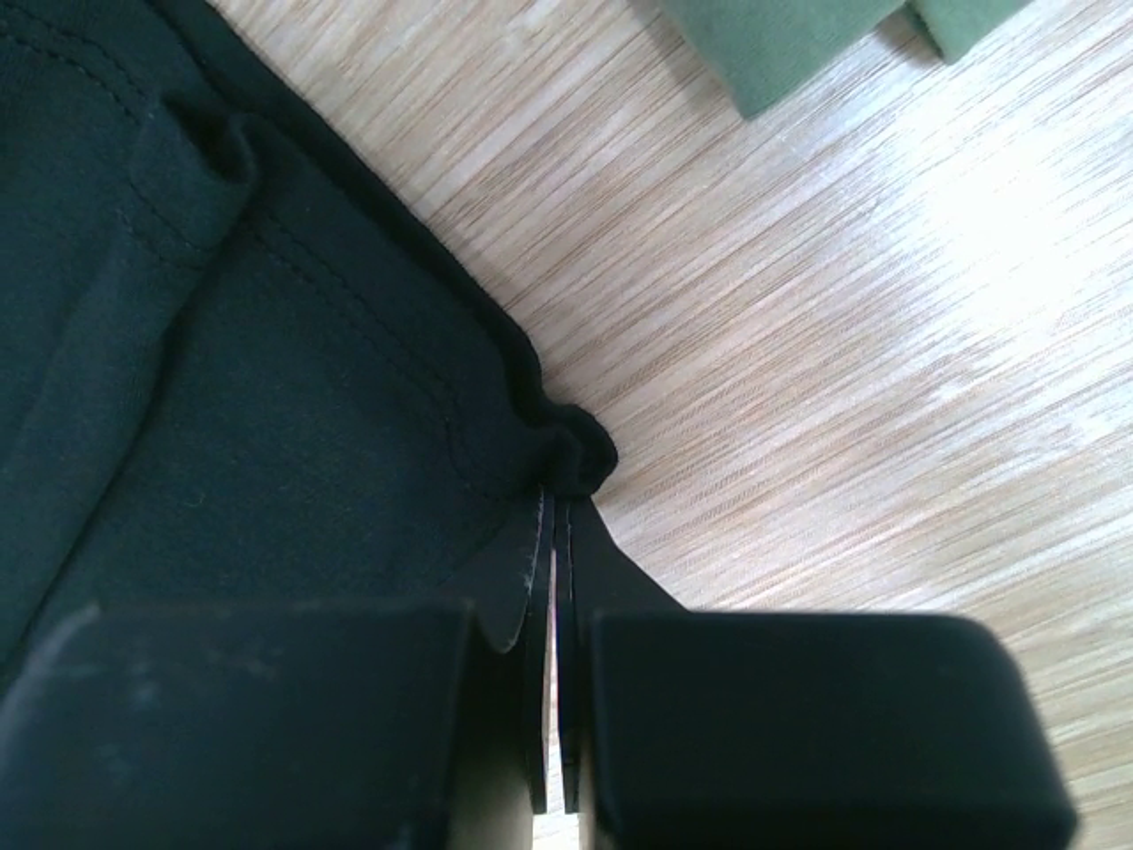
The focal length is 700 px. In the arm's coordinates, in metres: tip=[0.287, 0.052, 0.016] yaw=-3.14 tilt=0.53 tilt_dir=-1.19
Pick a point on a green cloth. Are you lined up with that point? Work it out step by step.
Green cloth: at (765, 45)
Going straight down, the gripper lands at: (560, 498)
Gap right in the picture ≈ 0.033 m
Gap up in the picture ≈ 0.084 m
Picture right, in the arm's axes = (cos(yaw), sin(yaw)) = (cos(-3.14), sin(-3.14)) = (-1.000, -0.002)
Picture up, in the arm's axes = (-sin(yaw), cos(yaw)) = (0.002, -1.000)
Move = gap right * picture right + gap up * picture up = 0.033 * (-1.000, -0.002) + 0.084 * (0.002, -1.000) = (-0.033, -0.084) m
Goal = tip + move = (0.287, 0.052) + (-0.033, -0.084) = (0.254, -0.032) m
Length of the move = sqrt((-0.033)^2 + (-0.084)^2) = 0.090 m
Lined up (within 0.02 m)? 0.090 >= 0.02, so no
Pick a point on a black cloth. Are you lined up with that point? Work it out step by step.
Black cloth: at (269, 399)
Going straight down, the gripper lands at: (560, 498)
Gap right in the picture ≈ -0.067 m
Gap up in the picture ≈ 0.018 m
Picture right, in the arm's axes = (cos(yaw), sin(yaw)) = (cos(-3.14), sin(-3.14)) = (-1.000, -0.002)
Picture up, in the arm's axes = (-sin(yaw), cos(yaw)) = (0.002, -1.000)
Move = gap right * picture right + gap up * picture up = -0.067 * (-1.000, -0.002) + 0.018 * (0.002, -1.000) = (0.067, -0.018) m
Goal = tip + move = (0.287, 0.052) + (0.067, -0.018) = (0.354, 0.034) m
Length of the move = sqrt(0.067^2 + (-0.018)^2) = 0.069 m
Lined up (within 0.02 m)? 0.069 >= 0.02, so no
